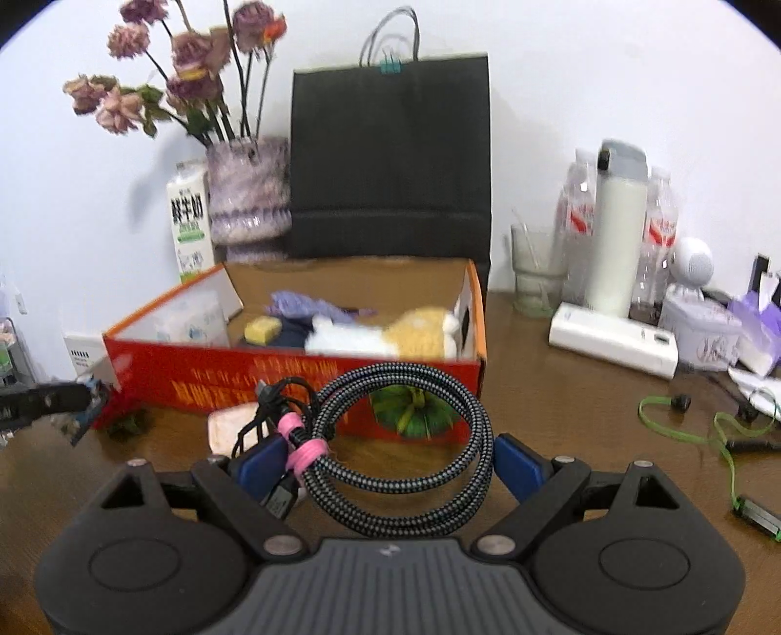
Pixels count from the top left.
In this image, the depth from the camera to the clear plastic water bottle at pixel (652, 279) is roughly 447 mm.
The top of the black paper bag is 314 mm above the table.
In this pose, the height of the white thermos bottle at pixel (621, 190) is 223 mm.
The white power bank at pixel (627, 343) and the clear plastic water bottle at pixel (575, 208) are 215 mm apart.
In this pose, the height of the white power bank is 32 mm.
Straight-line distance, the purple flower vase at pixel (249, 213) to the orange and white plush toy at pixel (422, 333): 327 mm.
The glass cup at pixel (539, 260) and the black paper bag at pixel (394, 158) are 215 mm apart.
